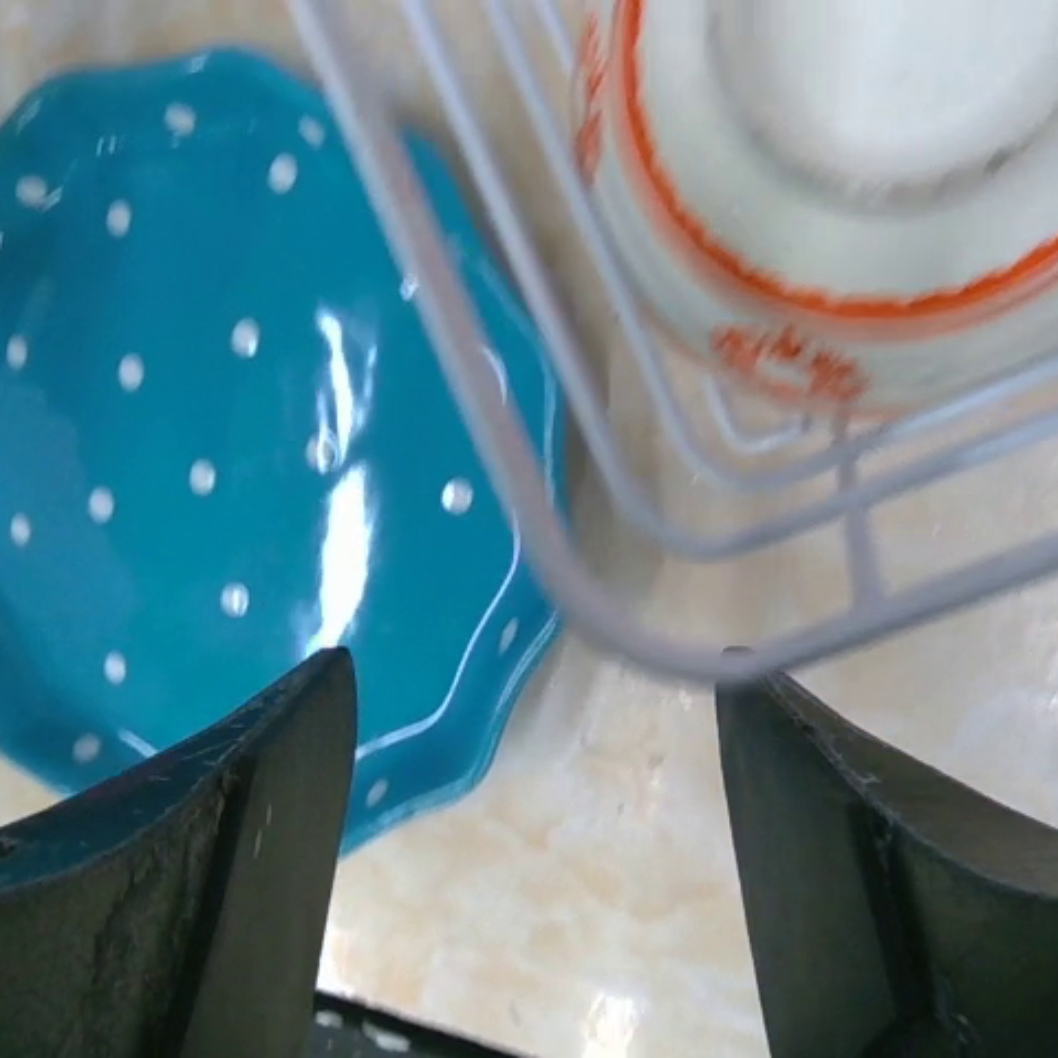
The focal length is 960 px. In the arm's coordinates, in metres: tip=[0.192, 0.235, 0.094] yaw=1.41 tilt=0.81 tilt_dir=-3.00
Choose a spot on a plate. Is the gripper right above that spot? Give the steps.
Plate: at (188, 501)
Spot straight below the gripper: (645, 587)
Gap right in the image ≈ -0.117 m
Gap up in the image ≈ 0.017 m
Image right, in the arm's axes = (cos(yaw), sin(yaw)) = (cos(1.41), sin(1.41)) = (0.160, 0.987)
Image up, in the arm's axes = (-sin(yaw), cos(yaw)) = (-0.987, 0.160)
Move = gap right × image right + gap up × image up = -0.117 × (0.160, 0.987) + 0.017 × (-0.987, 0.160) = (-0.035, -0.113) m
Goal = tip + move = (0.192, 0.235) + (-0.035, -0.113) = (0.157, 0.122) m
Length of the move = √((-0.035)² + (-0.113)²) = 0.118 m
Lined up (within 0.02 m)? 0.118 ≥ 0.02, so no
